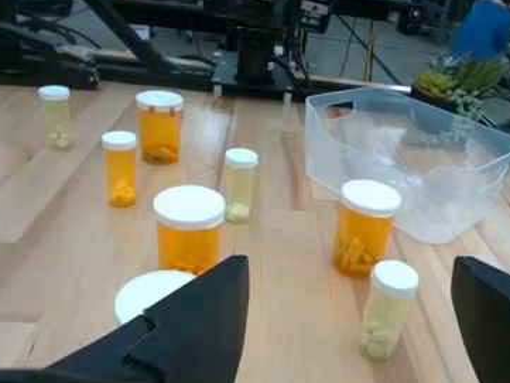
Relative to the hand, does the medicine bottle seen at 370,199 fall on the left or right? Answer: right
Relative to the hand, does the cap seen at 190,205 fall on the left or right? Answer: left
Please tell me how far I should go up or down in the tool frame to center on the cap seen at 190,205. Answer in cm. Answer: 5.6 cm down
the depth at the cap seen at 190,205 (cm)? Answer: 30.0 cm
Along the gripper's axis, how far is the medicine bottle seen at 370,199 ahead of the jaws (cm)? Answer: 22.5 cm
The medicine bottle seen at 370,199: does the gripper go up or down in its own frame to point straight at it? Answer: down
